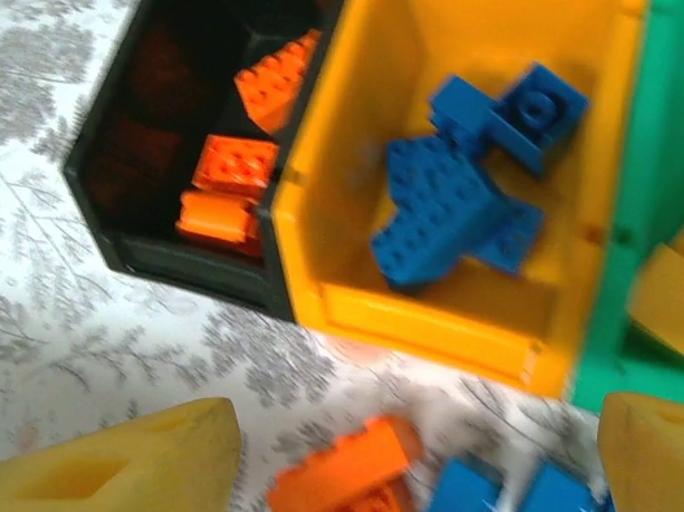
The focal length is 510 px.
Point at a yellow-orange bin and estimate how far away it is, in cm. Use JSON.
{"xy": [476, 7], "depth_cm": 24.3}
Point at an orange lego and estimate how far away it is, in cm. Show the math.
Position in the image: (366, 459)
Endpoints: (327, 450), (358, 498)
Apparent span = √((358 - 327)² + (498 - 450)²) = 57 px
True span ≈ 2.3 cm
Depth = focal length × true span / apparent span = 510 × 2.3 / 57 = 20.6 cm
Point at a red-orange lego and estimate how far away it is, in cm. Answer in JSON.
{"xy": [234, 165], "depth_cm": 28.9}
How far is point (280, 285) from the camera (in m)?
0.22
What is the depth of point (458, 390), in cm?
23.9
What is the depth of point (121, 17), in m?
0.38
